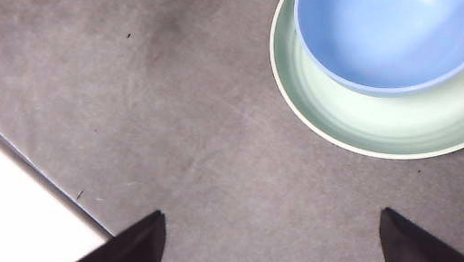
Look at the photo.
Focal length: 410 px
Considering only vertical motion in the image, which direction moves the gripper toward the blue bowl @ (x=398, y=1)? up
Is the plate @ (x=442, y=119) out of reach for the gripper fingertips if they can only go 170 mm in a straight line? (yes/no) yes
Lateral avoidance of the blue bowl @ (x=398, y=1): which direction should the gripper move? left
